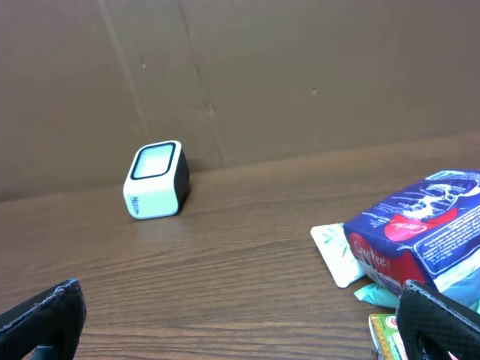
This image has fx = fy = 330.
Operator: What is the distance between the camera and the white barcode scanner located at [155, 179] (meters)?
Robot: Looks like 0.522 m.
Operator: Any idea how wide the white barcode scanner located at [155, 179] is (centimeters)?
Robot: Close to 11.3 cm.
